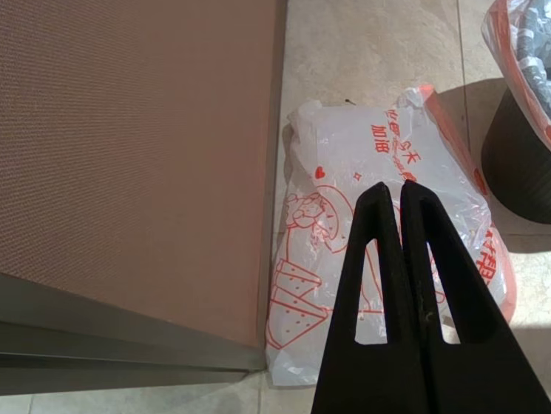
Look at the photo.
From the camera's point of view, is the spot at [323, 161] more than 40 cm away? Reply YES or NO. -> YES
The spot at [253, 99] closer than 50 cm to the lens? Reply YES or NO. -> NO
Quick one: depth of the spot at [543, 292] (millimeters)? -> 646 mm or so.
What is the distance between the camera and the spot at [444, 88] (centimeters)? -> Approximately 78.8 cm.
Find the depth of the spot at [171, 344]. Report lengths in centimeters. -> Its depth is about 35.9 cm.
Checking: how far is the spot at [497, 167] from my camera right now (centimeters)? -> The depth is 64.8 cm.
